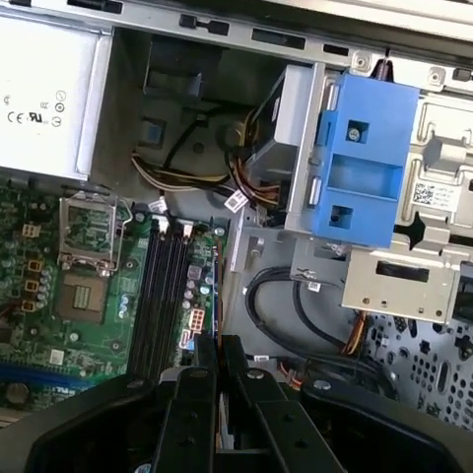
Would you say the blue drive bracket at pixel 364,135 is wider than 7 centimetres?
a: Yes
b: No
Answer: b
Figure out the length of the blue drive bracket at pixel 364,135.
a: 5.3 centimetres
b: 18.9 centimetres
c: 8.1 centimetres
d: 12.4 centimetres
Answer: c
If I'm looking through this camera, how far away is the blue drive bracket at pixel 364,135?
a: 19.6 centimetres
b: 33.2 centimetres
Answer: a
